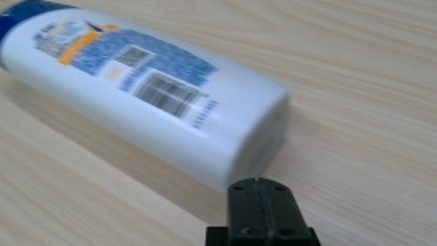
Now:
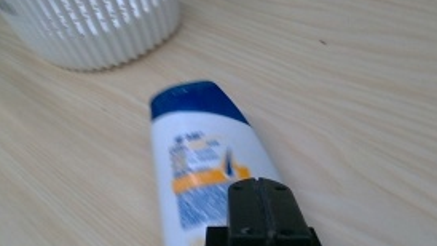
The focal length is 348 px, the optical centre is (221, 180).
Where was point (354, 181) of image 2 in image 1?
[285, 20]
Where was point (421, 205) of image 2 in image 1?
[341, 30]
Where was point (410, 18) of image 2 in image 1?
out of view
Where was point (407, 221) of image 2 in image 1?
[329, 42]
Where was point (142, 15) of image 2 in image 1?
out of view
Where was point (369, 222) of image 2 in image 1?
[296, 47]
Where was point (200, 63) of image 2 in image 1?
out of view
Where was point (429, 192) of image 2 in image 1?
[348, 21]
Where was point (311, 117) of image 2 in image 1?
out of view
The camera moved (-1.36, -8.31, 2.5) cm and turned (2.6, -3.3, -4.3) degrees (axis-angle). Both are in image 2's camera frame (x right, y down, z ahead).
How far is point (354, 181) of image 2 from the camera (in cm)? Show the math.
Match in image 1: (285, 20)
Lens distortion: small
Corrected for the turn = (285, 20) rotated by (-2.6, 3.3, 4.3) degrees = (316, 43)
Disparity in y = 43 - 181 = -138 px
Pixels from centre = 43 - 180 = -137 px
Depth = (focal length * move down - pixels from centre * move ahead) / disparity = (348 * (-8.31) - (-137) * 2.5) / (-138) = (-2891.88 - (-342.5)) / (-138) = -2549.38 / (-138) = 18.5 cm
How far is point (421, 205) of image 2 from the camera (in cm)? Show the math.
Match in image 1: (341, 30)
Lens distortion: small
Corrected for the turn = (341, 30) rotated by (-2.6, 3.3, 4.3) degrees = (372, 55)
Disparity in y = 55 - 205 = -150 px
Pixels from centre = 55 - 180 = -125 px
Depth = (focal length * move down - pixels from centre * move ahead) / disparity = (348 * (-8.31) - (-125) * 2.5) / (-150) = (-2891.88 - (-312.5)) / (-150) = -2579.38 / (-150) = 17.2 cm
